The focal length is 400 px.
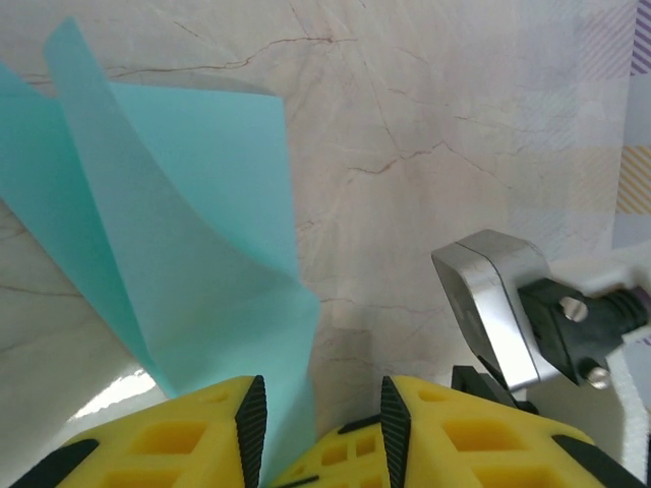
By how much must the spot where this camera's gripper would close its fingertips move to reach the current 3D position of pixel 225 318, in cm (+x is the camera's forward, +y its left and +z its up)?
(2.7, 2.9, 1.3)

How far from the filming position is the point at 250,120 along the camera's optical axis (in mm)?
119

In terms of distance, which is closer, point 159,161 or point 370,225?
point 159,161

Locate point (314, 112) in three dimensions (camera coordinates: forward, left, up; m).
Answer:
(0.136, 0.002, 0.045)

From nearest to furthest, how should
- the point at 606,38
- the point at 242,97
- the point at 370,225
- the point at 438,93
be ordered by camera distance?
the point at 242,97, the point at 370,225, the point at 438,93, the point at 606,38

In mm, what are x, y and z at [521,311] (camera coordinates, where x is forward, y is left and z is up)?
(109, -55, -18)

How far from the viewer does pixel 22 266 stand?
0.278 ft

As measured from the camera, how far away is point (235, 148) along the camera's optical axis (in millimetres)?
116

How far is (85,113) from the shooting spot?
89mm

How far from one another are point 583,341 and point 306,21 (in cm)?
12.2

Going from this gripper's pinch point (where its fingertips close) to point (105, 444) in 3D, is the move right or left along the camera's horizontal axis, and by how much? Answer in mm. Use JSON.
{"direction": "left", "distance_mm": 34}

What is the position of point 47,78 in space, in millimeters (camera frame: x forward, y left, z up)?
(84, 58, 35)

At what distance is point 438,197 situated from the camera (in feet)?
0.645

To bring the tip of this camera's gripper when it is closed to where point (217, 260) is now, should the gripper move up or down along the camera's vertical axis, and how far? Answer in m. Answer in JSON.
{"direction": "up", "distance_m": 0.031}

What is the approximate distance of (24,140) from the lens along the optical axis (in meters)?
0.082

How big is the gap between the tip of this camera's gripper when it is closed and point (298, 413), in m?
0.061

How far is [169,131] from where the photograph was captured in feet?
0.334

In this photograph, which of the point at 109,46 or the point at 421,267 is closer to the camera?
the point at 109,46

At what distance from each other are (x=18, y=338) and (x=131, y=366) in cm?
2.7

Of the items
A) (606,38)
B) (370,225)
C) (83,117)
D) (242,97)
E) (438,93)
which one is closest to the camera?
(83,117)

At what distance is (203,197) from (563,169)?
31.8 centimetres

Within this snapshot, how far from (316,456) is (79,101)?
0.134 m

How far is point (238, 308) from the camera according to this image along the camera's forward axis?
123mm

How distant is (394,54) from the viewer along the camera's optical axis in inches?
6.33

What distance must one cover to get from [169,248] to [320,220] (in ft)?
0.187

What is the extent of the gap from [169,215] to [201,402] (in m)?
0.050
